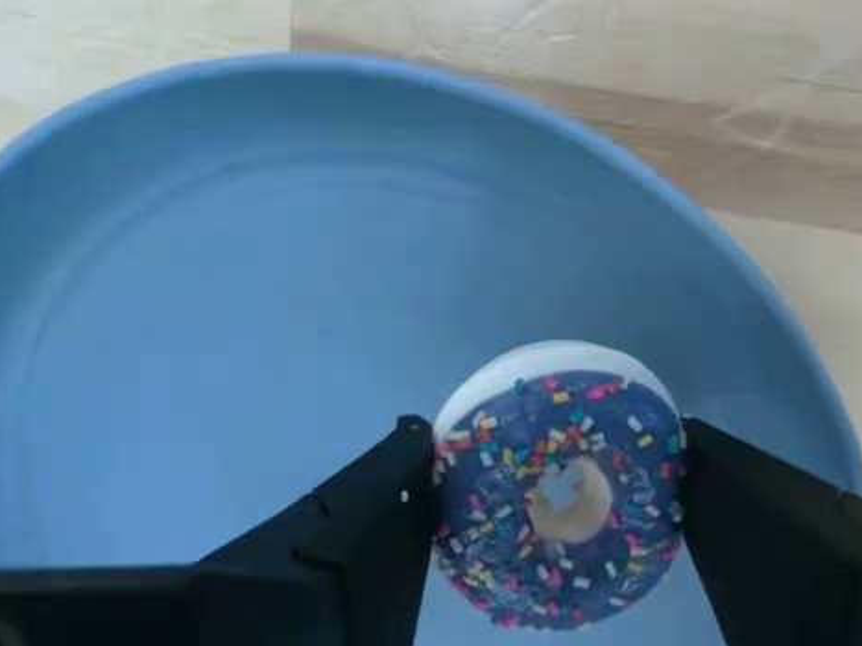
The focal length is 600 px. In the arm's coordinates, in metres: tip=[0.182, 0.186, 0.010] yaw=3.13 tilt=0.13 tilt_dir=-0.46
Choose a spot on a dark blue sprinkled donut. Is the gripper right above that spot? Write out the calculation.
Dark blue sprinkled donut: at (554, 484)
Where the gripper would land: (555, 437)
Offset right in the image ~ 0.000 m
Offset up in the image ~ 0.002 m
Image right, in the arm's axes = (cos(yaw), sin(yaw)) = (cos(3.13), sin(3.13)) = (-1.000, 0.012)
Image up, in the arm's axes = (-sin(yaw), cos(yaw)) = (-0.012, -1.000)
Move = offset right * image right + offset up * image up = 0.000 * (-1.000, 0.012) + 0.002 * (-0.012, -1.000) = (0.000, -0.002) m
Goal = tip + move = (0.182, 0.186) + (0.000, -0.002) = (0.182, 0.184) m
Distance to move = sqrt(0.000**2 + (-0.002)**2) = 0.002 m
Lined up (within 0.02 m)? 0.002 < 0.02, so yes
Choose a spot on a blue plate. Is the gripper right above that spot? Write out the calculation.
Blue plate: at (183, 371)
Where the gripper would land: (555, 437)
Offset right in the image ~ -0.082 m
Offset up in the image ~ 0.003 m
Image right, in the arm's axes = (cos(yaw), sin(yaw)) = (cos(3.13), sin(3.13)) = (-1.000, 0.012)
Image up, in the arm's axes = (-sin(yaw), cos(yaw)) = (-0.012, -1.000)
Move = offset right * image right + offset up * image up = -0.082 * (-1.000, 0.012) + 0.003 * (-0.012, -1.000) = (0.082, -0.004) m
Goal = tip + move = (0.182, 0.186) + (0.082, -0.004) = (0.264, 0.182) m
Distance to move = sqrt(0.082**2 + (-0.004)**2) = 0.082 m
Lined up (within 0.02 m)? 0.082 >= 0.02, so no
